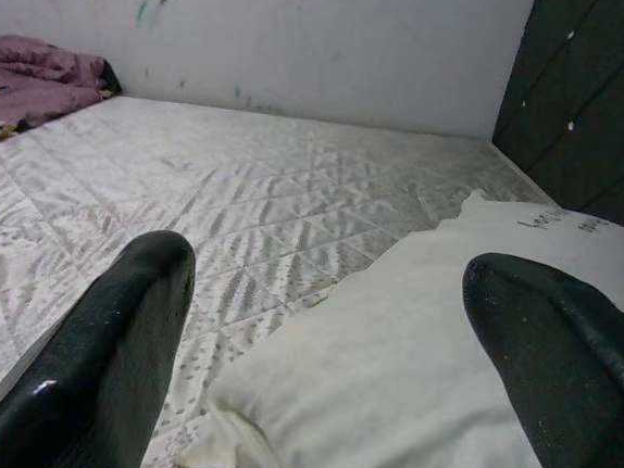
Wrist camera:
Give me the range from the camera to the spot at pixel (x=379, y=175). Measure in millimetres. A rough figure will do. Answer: 1062 mm
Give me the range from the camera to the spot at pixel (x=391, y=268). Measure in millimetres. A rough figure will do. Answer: 429 mm
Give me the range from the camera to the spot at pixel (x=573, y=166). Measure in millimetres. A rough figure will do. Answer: 965 mm
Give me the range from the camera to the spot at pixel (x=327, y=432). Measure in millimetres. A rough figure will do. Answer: 293 mm
